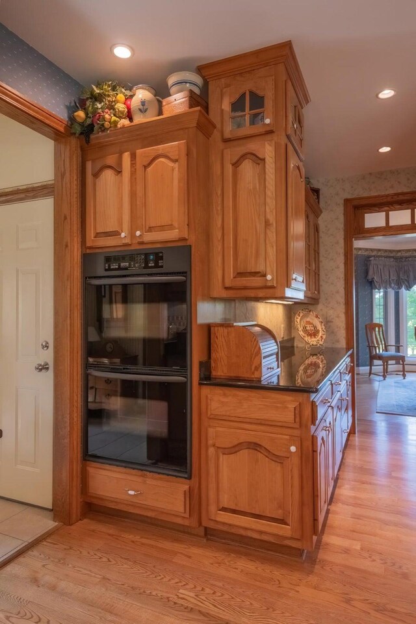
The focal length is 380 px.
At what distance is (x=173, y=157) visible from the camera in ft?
6.94

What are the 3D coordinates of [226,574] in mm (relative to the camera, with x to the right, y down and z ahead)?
(90, 1273, 1834)

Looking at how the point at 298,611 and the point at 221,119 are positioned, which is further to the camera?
the point at 221,119

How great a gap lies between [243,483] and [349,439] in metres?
2.27

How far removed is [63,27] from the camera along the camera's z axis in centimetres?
192

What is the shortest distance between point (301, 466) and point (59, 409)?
1.44 m

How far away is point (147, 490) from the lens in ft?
7.13

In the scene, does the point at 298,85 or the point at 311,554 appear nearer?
the point at 311,554

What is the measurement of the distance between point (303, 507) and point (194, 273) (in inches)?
51.6

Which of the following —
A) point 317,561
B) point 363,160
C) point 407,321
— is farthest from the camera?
point 407,321

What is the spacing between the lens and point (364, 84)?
2.44m

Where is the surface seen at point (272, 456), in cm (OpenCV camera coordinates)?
(33, 73, 192)

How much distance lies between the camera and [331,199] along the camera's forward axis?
160 inches

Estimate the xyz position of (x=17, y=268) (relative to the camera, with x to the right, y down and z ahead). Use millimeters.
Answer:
(-1295, -297, 2578)

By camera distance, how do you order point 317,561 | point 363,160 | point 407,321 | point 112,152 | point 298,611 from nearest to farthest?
point 298,611
point 317,561
point 112,152
point 363,160
point 407,321

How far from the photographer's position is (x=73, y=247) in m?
2.30

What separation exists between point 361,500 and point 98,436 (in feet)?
5.93

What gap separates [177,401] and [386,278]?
7.10 m

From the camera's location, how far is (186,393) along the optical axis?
2088mm

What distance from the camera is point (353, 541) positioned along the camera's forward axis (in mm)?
2102

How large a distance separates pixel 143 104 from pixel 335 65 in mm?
1162

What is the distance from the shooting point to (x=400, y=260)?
7.95 meters

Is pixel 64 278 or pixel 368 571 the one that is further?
pixel 64 278
